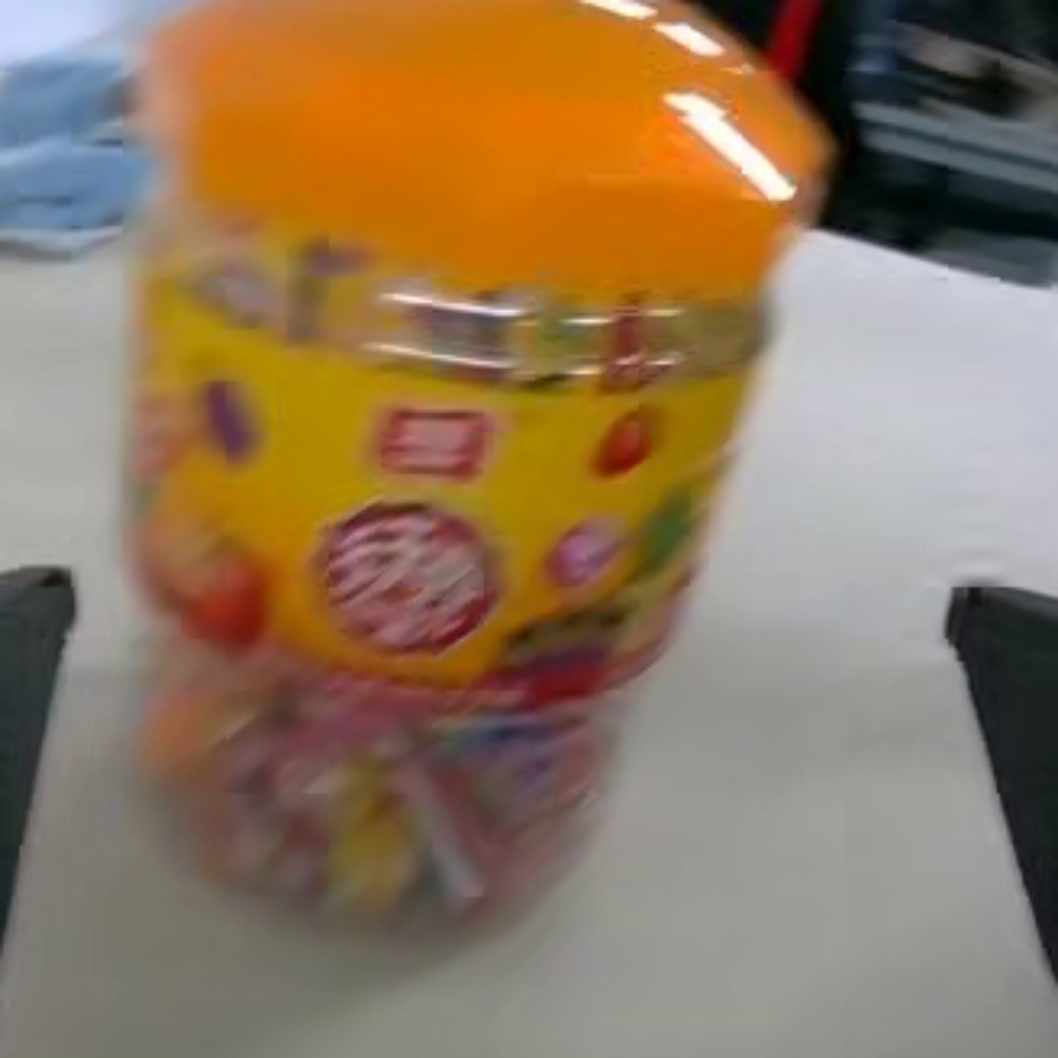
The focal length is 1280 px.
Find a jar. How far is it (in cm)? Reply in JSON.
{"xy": [453, 375], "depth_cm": 21.2}
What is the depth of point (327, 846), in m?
0.273
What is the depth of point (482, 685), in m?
0.244
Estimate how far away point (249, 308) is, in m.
0.220
